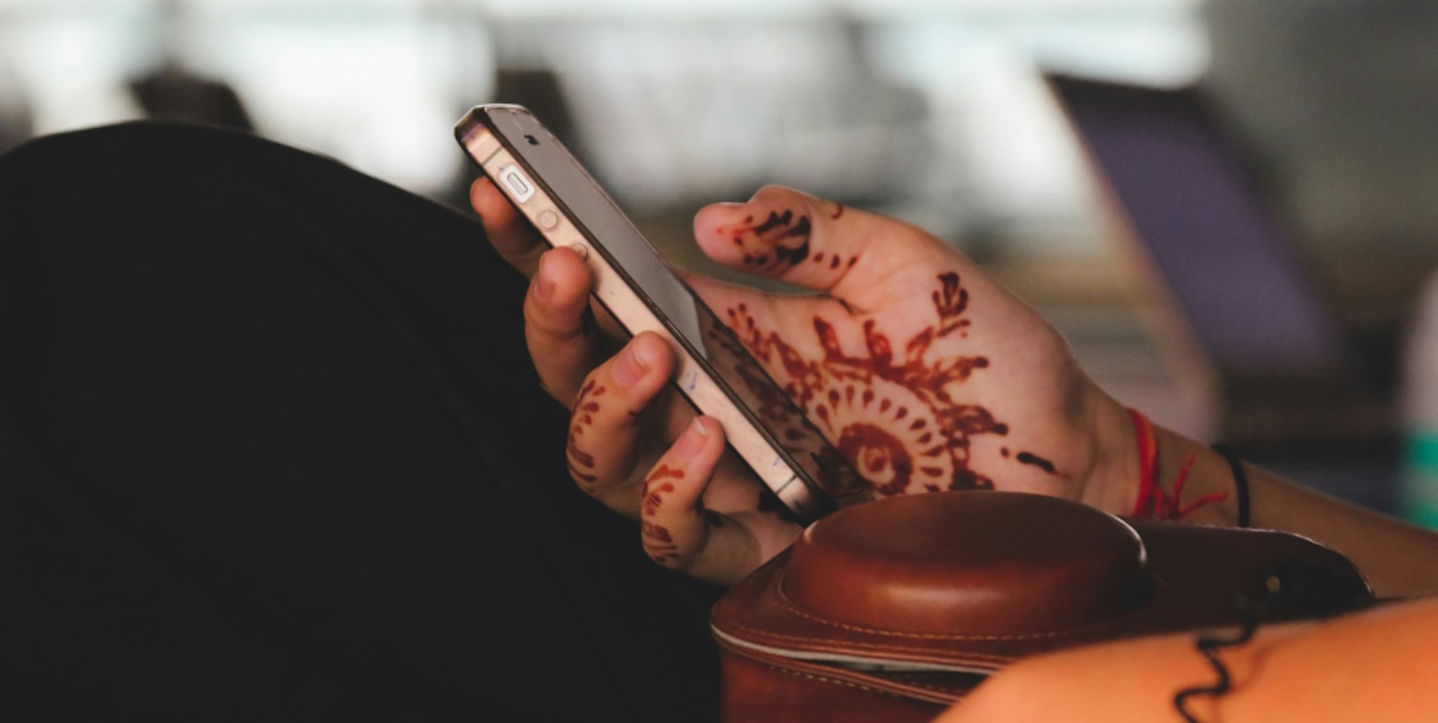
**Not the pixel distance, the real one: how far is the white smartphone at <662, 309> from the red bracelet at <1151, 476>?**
5.4 inches

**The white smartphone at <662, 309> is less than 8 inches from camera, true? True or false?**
False

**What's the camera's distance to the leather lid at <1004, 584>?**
11.8 inches

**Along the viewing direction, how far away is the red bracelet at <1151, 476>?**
17.7 inches

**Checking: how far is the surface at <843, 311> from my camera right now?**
17.6 inches

